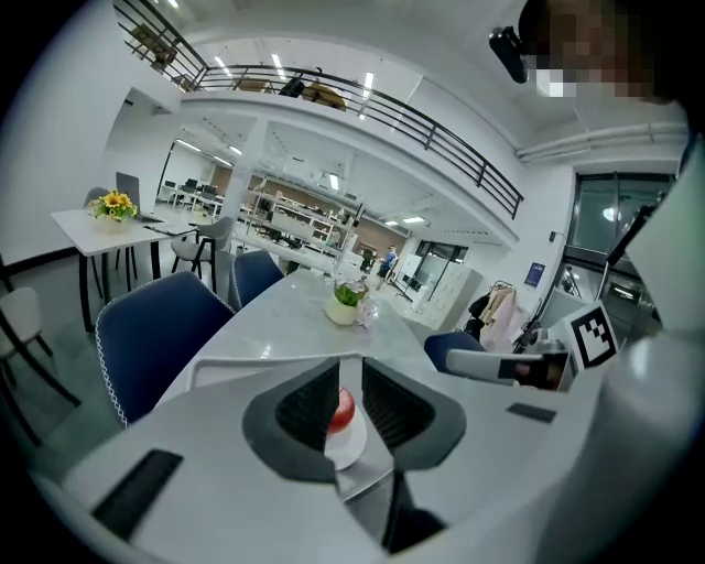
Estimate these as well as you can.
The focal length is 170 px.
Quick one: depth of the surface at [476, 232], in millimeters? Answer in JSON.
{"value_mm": 3520}
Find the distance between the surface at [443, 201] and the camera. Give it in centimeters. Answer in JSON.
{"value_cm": 284.3}
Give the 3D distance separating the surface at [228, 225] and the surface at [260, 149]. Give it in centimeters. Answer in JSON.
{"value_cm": 175.8}
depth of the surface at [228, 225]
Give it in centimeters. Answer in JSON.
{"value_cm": 132.9}
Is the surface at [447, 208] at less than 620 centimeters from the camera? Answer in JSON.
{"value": true}
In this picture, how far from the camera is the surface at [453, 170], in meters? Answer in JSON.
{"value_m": 2.250}
